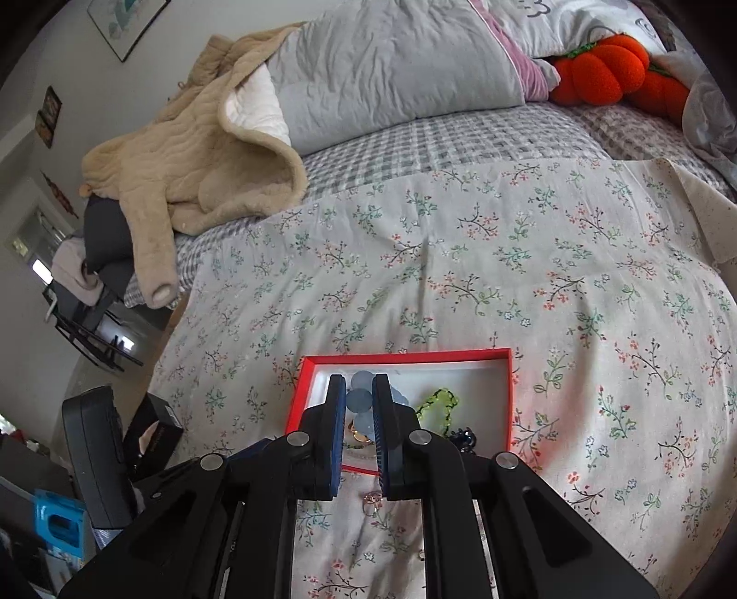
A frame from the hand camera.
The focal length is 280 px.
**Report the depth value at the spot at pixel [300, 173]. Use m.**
About 0.48 m

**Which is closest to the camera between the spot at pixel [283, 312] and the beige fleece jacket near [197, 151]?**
The spot at pixel [283, 312]

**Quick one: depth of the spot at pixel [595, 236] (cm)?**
About 26 cm

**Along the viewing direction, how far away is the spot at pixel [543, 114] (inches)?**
About 15 in

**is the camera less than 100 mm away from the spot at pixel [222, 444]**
No

